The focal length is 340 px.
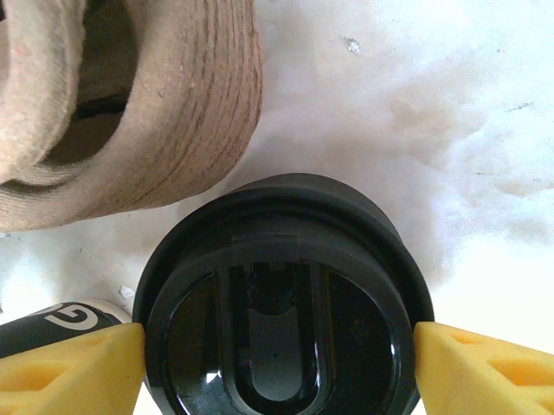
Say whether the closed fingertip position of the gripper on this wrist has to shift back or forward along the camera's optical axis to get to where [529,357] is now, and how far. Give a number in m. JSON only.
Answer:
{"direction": "back", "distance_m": 0.023}

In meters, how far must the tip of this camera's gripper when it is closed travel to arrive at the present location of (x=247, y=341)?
0.01

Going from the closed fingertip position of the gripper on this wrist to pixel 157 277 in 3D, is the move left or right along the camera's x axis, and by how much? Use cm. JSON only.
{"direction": "left", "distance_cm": 3.4}

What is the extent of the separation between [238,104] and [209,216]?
3.1 centimetres

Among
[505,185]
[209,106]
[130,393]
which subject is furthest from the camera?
[505,185]

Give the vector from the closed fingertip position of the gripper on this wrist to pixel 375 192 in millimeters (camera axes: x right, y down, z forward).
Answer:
(37, -43, 38)

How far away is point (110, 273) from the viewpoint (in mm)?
168

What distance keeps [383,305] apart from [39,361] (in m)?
0.08

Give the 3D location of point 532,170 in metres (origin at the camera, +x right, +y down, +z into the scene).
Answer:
(0.089, -0.014, 0.117)

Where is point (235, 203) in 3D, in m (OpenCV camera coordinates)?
(-0.011, -0.002, 0.091)

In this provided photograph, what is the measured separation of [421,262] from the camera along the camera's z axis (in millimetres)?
132

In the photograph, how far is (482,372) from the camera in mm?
64

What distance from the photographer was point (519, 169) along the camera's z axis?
11.8 cm

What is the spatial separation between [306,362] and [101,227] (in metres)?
0.13

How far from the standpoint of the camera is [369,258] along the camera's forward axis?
8.4 centimetres

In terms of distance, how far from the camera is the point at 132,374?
0.09m

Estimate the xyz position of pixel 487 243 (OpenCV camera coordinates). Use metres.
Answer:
(0.077, 0.012, 0.124)

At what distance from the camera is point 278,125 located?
0.446 feet

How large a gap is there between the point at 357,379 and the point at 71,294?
157 mm

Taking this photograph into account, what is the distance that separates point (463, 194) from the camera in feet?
0.41

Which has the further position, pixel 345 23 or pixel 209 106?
pixel 345 23

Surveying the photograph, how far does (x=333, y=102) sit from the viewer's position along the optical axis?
12.9cm

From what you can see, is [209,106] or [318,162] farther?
[318,162]

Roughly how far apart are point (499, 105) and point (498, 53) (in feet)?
0.06

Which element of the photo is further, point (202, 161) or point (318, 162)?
point (318, 162)

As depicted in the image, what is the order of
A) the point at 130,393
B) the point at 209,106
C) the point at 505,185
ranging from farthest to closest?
the point at 505,185
the point at 130,393
the point at 209,106

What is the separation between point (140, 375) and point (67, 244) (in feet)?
0.36
